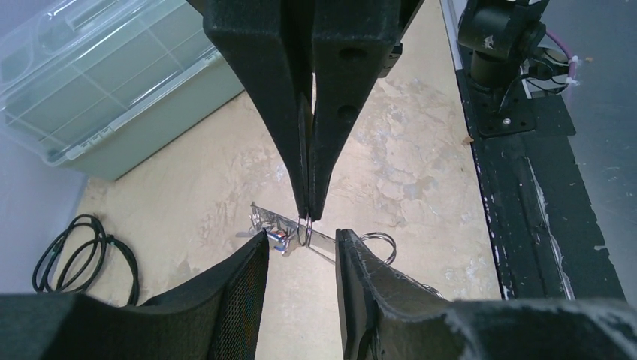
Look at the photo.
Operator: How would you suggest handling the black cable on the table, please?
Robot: Lift it gently, keeping it coiled.
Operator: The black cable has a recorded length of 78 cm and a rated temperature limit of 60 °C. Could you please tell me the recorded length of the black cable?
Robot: The recorded length of the black cable is 78 cm.
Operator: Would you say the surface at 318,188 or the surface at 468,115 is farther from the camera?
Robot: the surface at 468,115
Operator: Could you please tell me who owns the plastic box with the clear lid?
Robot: Sorry, I can't tell from a photo.
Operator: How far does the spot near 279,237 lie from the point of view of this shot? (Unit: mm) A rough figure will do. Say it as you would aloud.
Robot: four hundred fifty-five millimetres
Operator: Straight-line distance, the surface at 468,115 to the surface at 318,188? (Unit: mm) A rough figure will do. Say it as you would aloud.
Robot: three hundred ninety-three millimetres
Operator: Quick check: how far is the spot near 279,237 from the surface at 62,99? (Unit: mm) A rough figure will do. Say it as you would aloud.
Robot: three hundred seventy millimetres
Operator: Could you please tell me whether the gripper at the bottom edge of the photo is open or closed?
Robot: It is open.
